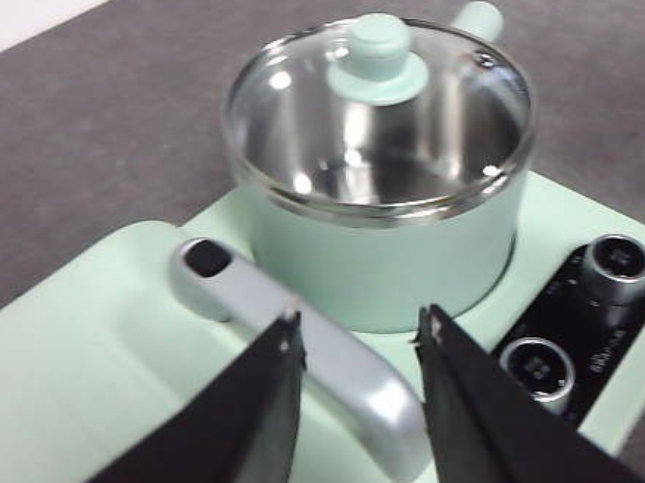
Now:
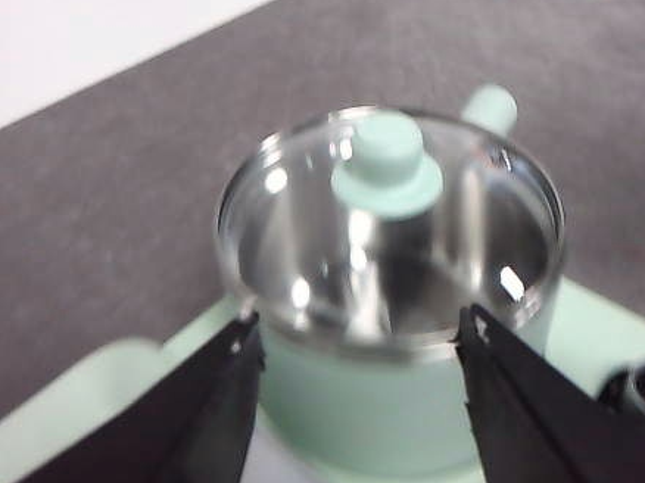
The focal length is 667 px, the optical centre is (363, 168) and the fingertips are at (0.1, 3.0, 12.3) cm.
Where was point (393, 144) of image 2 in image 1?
[384, 38]
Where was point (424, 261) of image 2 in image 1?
[410, 158]
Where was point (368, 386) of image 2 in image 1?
[362, 248]
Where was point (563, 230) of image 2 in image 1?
[534, 117]
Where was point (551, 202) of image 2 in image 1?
[524, 94]
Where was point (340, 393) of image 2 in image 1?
[338, 256]
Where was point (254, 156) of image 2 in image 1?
[258, 56]
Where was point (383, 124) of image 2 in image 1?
[375, 22]
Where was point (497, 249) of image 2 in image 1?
[473, 143]
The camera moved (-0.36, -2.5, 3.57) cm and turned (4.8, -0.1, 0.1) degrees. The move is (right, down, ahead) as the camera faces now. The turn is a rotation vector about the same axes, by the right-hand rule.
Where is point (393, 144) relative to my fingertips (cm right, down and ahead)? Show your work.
Same point in image 1: (384, 38)
Lens distortion: small
Corrected for the turn = (384, 38) rotated by (-4.8, 0.1, -0.1) degrees = (385, 95)
Shift in y = 95 − 144 = -49 px
Pixels from centre = 95 − 168 = -73 px
Depth = (focal length × move down − pixels from centre × move ahead) ÷ shift = (667 × (-2.5) − (-73) × 3.57) ÷ (-49) = (-1667.5 − (-260.61)) ÷ (-49) = -1406.89 ÷ (-49) = 28.7 cm
Right of the camera = (x − centre x) × depth ÷ focal length = (393 − 363) × 28.7 ÷ 667 = 1.3 cm
Down from the camera = (y − centre y) × depth ÷ focal length = (144 − 168) × 28.7 ÷ 667 = -1.0 cm
Offset = (right, down, depth) − fingertips = (1.3, -1.0, 28.7) − (0.1, 3.0, 12.3) = (1.2, -4.0, 16.4) cm
Between the fingers? no
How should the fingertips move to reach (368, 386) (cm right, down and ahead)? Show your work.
Same point in image 1: (362, 248)
Lens distortion: small
Corrected for the turn = (362, 248) rotated by (-4.8, 0.1, -0.1) degrees = (363, 305)
Shift in y = 305 − 386 = -81 px
Pixels from centre = 305 − 168 = 137 px
Depth = (focal length × move down − pixels from centre × move ahead) ÷ shift = (667 × (-2.5) − 137 × 3.57) ÷ (-81) = (-1667.5 − 489.09) ÷ (-81) = -2156.59 ÷ (-81) = 26.6 cm
Right of the camera = (x − centre x) × depth ÷ focal length = (368 − 363) × 26.6 ÷ 667 = 0.2 cm
Down from the camera = (y − centre y) × depth ÷ focal length = (386 − 168) × 26.6 ÷ 667 = 8.7 cm
Offset = (right, down, depth) − fingertips = (0.2, 8.7, 26.6) − (0.1, 3.0, 12.3) = (0.1, 5.7, 14.3) cm
Between the fingers? no
